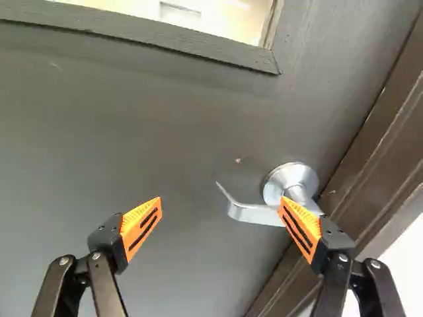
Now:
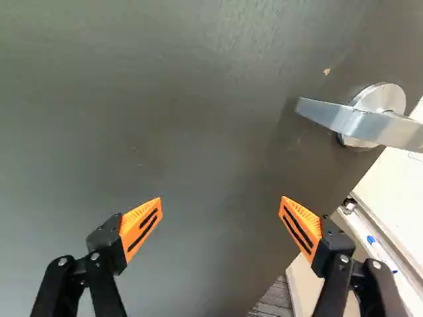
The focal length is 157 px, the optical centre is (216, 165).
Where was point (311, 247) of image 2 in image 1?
on the gripper
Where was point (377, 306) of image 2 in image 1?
on the gripper
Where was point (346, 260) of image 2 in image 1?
on the gripper
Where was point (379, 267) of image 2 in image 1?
on the gripper
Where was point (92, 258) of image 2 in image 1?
on the gripper
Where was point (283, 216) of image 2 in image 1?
on the gripper
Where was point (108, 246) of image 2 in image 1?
on the gripper
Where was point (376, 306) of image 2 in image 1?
on the gripper
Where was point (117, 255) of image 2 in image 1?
on the gripper
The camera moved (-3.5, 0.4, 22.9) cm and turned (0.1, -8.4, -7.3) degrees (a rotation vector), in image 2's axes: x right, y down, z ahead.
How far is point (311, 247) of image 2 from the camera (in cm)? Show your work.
In image 1: it moves with the camera, so can't triangulate
Depth by eye ≈ 12.2 cm
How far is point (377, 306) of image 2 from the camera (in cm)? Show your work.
In image 1: it moves with the camera, so can't triangulate
Depth by eye ≈ 7.8 cm
